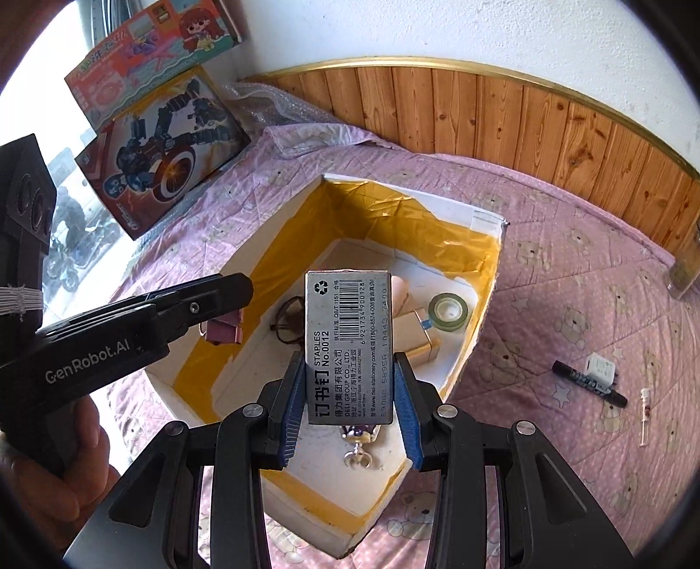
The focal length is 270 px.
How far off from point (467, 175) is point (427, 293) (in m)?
0.311

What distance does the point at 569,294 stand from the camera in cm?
28.6

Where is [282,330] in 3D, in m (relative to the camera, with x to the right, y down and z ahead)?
(-0.079, 0.049, 0.325)

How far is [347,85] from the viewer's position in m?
0.511

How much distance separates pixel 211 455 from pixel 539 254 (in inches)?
17.59

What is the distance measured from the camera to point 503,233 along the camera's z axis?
21.5 centimetres

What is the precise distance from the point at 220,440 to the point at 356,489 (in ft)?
0.715

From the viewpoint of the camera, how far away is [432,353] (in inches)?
10.05

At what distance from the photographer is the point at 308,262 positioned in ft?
1.196

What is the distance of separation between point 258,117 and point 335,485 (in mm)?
841

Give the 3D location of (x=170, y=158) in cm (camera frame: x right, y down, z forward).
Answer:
(-47.5, -35.6, 54.7)

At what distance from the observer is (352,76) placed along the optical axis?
48.3 centimetres

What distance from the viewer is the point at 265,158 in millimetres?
614

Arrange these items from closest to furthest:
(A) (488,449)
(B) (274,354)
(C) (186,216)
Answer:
(A) (488,449), (B) (274,354), (C) (186,216)

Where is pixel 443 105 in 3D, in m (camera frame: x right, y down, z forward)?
(0.199, -0.378, 0.432)

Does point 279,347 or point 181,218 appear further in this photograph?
point 181,218

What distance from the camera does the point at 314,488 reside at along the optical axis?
21.5 centimetres

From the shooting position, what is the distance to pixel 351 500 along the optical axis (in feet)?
0.667

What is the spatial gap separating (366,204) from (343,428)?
257 mm

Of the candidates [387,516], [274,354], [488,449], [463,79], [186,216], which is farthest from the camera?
[186,216]

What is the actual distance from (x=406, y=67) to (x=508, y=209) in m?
0.355

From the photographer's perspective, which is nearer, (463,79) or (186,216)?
(463,79)

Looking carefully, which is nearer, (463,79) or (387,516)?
(387,516)
